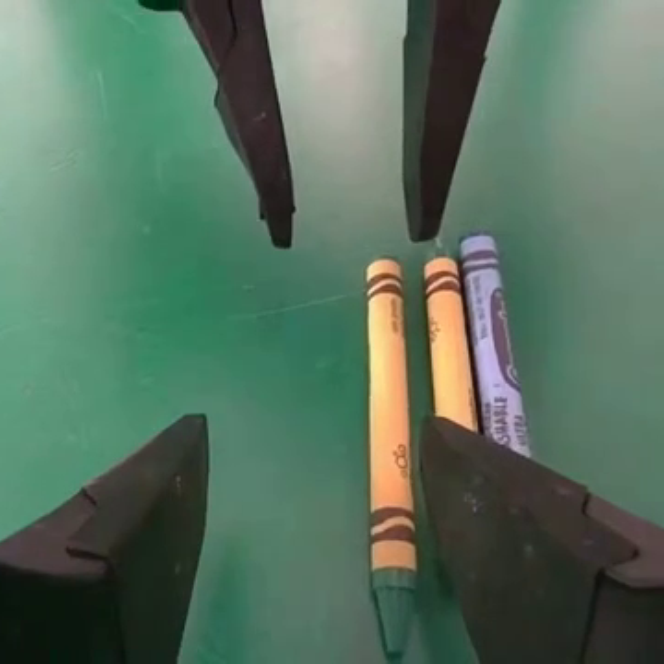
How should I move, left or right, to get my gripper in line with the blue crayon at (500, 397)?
right

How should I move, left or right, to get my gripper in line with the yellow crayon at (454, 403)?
right

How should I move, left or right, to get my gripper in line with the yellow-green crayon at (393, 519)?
right

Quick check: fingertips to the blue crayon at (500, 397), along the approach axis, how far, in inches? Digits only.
0.7

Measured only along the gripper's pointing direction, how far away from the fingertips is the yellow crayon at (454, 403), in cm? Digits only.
1.7

